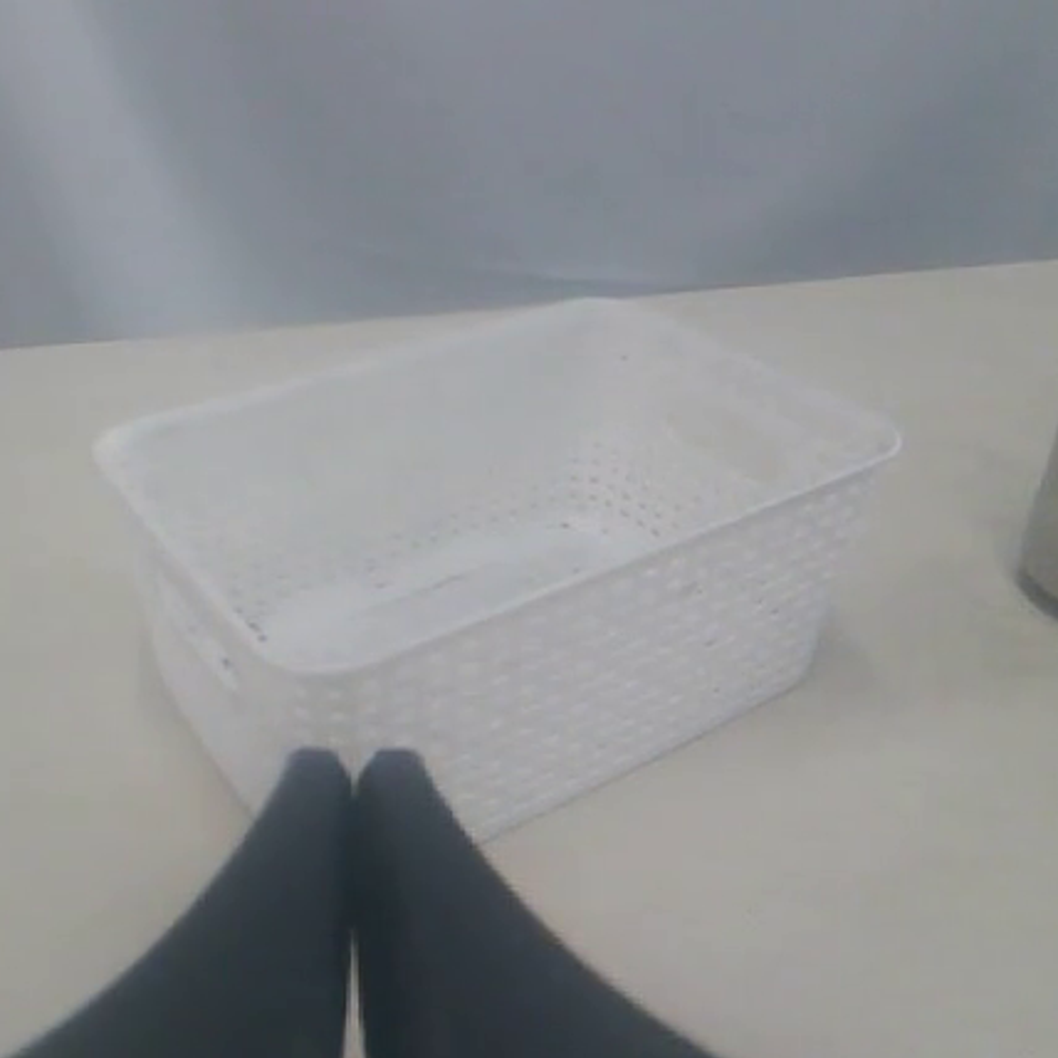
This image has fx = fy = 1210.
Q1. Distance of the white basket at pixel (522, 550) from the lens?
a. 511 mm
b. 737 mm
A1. a

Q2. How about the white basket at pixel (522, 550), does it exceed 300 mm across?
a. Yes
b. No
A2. b

